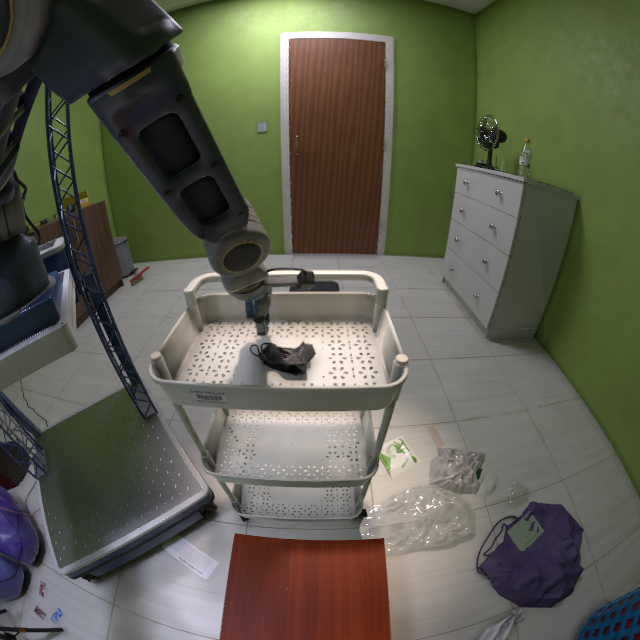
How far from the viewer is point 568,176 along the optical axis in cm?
104.0

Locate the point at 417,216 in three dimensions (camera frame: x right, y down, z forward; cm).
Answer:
(90.2, -95.8, 241.9)

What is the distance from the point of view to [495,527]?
2.110 feet

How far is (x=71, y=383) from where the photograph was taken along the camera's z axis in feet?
3.754

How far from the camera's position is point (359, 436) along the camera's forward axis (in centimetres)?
64.1

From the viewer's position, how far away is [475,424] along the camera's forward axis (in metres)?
1.024

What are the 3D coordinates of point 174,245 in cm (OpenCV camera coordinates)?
(-145.9, -74.7, 254.3)

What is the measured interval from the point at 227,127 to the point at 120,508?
260.6 centimetres

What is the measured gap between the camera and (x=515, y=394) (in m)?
1.139

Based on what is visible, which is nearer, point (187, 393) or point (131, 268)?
point (187, 393)

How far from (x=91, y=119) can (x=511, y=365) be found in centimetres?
390.9

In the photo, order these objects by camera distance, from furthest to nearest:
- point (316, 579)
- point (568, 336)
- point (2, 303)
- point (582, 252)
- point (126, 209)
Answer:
point (126, 209)
point (568, 336)
point (582, 252)
point (316, 579)
point (2, 303)

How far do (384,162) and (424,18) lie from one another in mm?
1531

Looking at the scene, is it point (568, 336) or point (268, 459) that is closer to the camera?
point (268, 459)

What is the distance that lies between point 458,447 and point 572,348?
0.969 meters

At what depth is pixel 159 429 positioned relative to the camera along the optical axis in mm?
803

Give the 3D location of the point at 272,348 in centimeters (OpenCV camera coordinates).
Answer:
(-7.6, 4.5, 44.8)

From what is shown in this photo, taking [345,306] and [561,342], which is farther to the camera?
[561,342]

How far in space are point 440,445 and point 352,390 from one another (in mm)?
844

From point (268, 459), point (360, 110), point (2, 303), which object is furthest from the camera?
point (360, 110)

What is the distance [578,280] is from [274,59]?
8.809ft

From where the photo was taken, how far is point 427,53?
5.097ft

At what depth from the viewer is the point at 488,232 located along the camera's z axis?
1.405 metres
